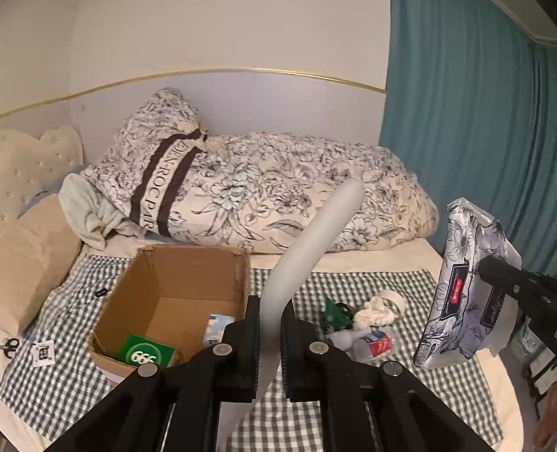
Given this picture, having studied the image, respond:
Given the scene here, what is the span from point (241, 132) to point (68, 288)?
3.656ft

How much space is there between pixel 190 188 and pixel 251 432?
58.6cm

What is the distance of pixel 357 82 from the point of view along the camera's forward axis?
1.108 metres

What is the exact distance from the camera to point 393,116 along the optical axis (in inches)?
47.79

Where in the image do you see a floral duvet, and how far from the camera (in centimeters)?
[276,200], 67.7 centimeters

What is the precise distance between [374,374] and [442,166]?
1.749 metres

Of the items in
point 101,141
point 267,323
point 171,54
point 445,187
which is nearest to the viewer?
point 267,323

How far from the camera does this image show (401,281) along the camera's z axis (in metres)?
0.607

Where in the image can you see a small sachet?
[44,352]

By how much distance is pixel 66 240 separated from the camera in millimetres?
531

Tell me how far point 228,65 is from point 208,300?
1.182 metres

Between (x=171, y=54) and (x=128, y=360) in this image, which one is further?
(x=171, y=54)

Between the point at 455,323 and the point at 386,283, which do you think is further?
the point at 386,283

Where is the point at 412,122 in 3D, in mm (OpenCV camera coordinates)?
(819, -644, 1223)

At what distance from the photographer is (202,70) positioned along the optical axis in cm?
107.9

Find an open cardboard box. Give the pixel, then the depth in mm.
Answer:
(182, 286), 489 mm

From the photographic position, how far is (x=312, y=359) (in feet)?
0.229

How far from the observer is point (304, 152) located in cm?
86.2

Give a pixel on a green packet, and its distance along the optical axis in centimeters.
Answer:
(146, 352), 29.7 centimeters

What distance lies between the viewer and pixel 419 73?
1.058 meters

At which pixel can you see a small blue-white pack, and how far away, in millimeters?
[217,325], 426 millimeters

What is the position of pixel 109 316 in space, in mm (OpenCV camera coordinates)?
(-264, 137, 291)

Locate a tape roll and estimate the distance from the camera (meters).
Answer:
(397, 299), 0.463 meters
